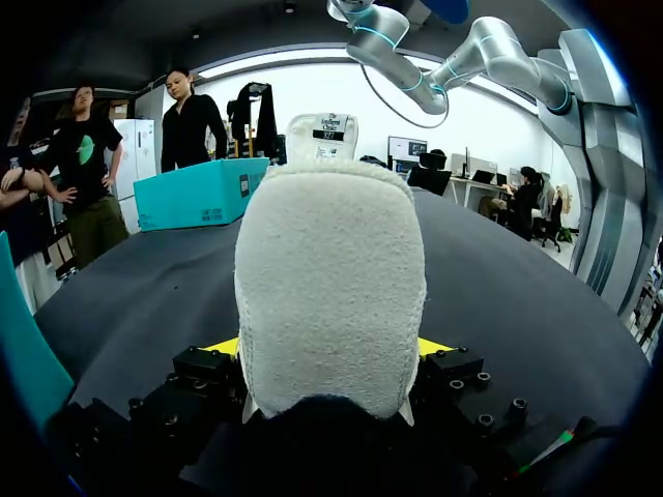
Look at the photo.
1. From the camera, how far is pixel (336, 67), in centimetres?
235.6
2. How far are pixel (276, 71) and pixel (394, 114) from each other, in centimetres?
190.9
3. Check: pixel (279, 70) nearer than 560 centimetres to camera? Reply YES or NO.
YES
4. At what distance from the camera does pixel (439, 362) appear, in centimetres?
6.5
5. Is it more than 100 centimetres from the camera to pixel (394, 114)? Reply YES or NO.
YES
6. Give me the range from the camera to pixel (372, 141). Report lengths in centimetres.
278.6
